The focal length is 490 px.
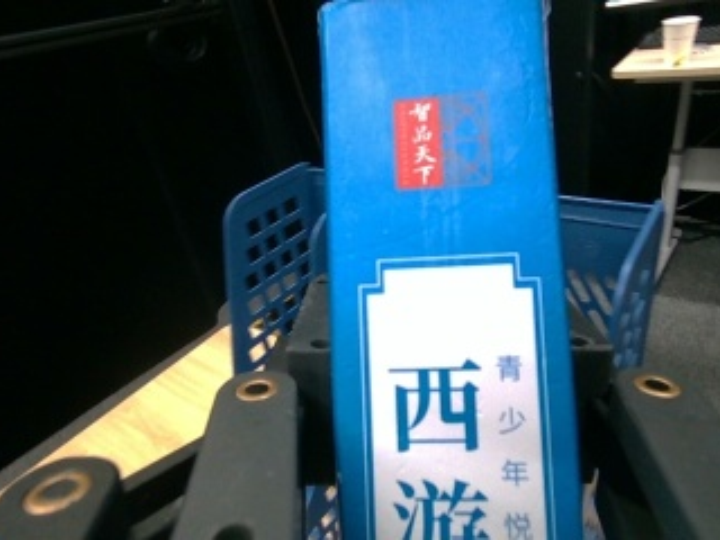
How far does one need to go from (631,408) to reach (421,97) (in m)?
0.052

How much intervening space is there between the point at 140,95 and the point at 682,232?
1.956m

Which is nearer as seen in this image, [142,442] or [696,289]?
[142,442]

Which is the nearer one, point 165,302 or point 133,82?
point 133,82

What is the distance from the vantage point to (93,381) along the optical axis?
139.6 cm

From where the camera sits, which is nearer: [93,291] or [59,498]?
[59,498]

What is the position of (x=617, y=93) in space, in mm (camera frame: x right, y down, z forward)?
(854, -585, 1569)

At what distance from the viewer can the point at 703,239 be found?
1816 millimetres

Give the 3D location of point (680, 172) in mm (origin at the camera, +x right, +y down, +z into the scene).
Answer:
(1104, -337, 1619)

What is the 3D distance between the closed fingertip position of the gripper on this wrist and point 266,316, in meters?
0.283

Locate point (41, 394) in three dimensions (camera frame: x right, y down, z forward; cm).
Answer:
(-81.0, 31.9, 128.1)

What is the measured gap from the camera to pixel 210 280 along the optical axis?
1.655 m

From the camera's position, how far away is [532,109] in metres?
0.067

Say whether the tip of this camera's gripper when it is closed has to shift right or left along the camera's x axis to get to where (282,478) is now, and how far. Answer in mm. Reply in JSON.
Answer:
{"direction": "left", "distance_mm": 23}

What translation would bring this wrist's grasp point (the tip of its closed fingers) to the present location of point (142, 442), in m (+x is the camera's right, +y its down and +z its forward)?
(-0.256, 0.186, 0.445)

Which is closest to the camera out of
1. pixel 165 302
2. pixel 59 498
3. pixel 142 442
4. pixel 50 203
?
pixel 59 498

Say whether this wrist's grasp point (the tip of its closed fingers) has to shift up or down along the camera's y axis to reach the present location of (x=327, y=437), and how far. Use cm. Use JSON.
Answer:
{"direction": "down", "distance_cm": 2.0}

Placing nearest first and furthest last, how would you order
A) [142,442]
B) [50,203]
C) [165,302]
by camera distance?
1. [142,442]
2. [50,203]
3. [165,302]

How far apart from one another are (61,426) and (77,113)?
81.9cm

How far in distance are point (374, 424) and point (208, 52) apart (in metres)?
1.541

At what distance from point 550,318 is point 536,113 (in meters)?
0.028

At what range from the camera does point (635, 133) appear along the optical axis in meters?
1.743

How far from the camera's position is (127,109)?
131.0 cm

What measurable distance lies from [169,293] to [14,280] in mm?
431

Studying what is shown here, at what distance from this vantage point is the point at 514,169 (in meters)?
0.067

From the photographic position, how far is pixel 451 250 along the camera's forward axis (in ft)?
0.222

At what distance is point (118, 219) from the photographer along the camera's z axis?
4.461 ft
